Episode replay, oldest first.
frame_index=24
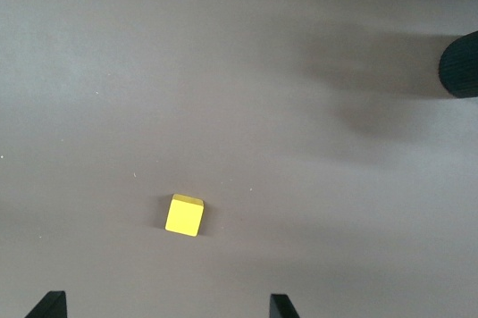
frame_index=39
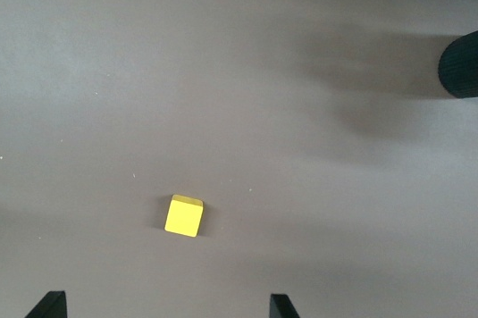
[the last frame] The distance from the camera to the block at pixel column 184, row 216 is 53 centimeters.
